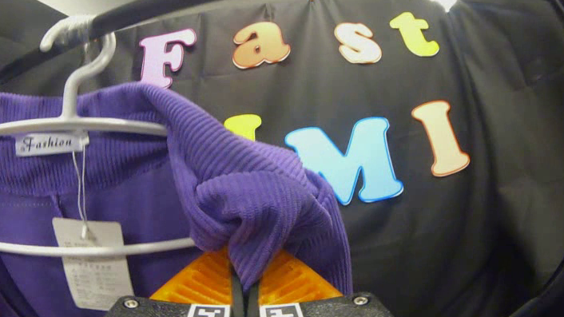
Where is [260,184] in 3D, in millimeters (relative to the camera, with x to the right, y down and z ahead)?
(-9, 13, 109)

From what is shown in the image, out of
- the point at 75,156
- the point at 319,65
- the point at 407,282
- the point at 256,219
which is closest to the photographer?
the point at 256,219

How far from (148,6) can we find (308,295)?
0.614 feet

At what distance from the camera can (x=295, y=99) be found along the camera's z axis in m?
0.829

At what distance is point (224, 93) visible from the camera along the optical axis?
85.0 centimetres

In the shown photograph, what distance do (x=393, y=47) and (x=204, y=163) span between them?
100.1 cm

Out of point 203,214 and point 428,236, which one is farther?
point 428,236

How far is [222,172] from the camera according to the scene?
0.115 m

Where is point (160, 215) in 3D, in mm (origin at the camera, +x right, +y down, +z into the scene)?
(-78, 46, 153)

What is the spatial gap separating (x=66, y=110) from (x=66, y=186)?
0.059 metres

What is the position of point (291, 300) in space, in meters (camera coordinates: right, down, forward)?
(0.006, 0.065, 0.087)

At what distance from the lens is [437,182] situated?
721mm

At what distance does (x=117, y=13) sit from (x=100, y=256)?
18.4 centimetres

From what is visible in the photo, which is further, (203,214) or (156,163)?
(156,163)

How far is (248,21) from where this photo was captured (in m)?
0.935

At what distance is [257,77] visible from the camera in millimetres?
859

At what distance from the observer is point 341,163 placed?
2.514 ft

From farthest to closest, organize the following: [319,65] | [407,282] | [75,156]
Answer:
[319,65], [407,282], [75,156]

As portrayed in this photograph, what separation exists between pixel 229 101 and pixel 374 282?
841 mm

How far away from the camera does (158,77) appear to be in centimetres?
86.0

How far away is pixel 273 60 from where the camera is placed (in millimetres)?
873

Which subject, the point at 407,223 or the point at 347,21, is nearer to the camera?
the point at 407,223

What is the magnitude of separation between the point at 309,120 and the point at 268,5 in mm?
664
